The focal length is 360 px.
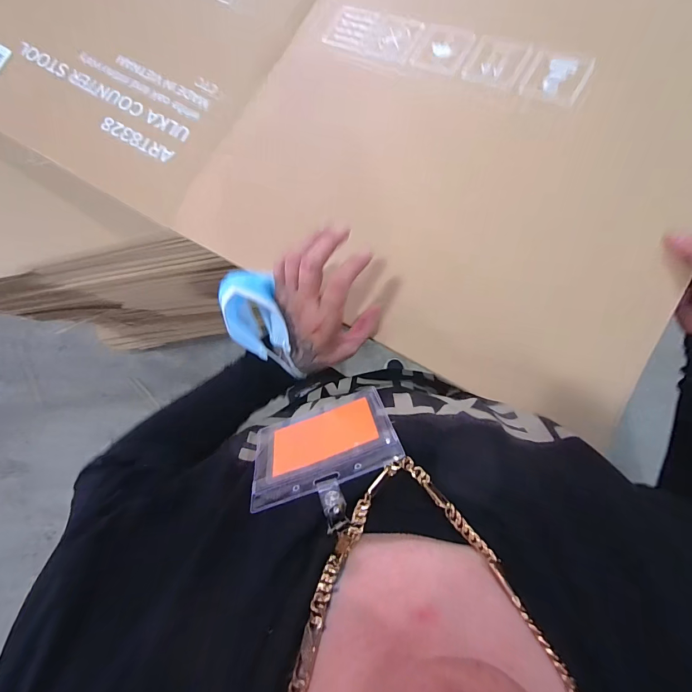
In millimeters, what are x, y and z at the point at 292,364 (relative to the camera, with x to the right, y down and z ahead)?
(-55, 19, 364)

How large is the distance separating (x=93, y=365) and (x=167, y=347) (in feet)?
1.418

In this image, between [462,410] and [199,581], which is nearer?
[199,581]

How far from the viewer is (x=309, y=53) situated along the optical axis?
510 millimetres

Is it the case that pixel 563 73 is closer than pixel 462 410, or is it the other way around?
pixel 462 410

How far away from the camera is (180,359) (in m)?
1.501

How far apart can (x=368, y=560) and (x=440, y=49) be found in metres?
0.577

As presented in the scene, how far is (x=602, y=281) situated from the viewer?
1.215 feet

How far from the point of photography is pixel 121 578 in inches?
7.69

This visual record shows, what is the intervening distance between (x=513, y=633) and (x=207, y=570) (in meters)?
0.156

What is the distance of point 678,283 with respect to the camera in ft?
1.073

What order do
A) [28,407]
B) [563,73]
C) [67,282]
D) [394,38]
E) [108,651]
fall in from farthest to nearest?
[28,407] > [67,282] > [394,38] > [563,73] > [108,651]

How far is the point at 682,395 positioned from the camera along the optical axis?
0.353 meters

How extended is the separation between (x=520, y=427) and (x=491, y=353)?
169 millimetres

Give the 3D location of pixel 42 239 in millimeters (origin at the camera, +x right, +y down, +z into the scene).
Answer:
(-641, -224, 753)

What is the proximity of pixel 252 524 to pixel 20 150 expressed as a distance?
86.7 cm

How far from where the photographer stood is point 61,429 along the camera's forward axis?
1.639 m

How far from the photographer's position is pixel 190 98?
524mm

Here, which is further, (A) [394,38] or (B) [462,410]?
(A) [394,38]

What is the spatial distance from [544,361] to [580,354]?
0.039 meters

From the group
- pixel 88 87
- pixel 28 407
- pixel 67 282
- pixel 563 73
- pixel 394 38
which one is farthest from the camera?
pixel 28 407

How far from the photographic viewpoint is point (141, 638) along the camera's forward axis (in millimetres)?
174

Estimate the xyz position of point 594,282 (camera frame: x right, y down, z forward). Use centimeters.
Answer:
(26.2, -6.7, 37.6)
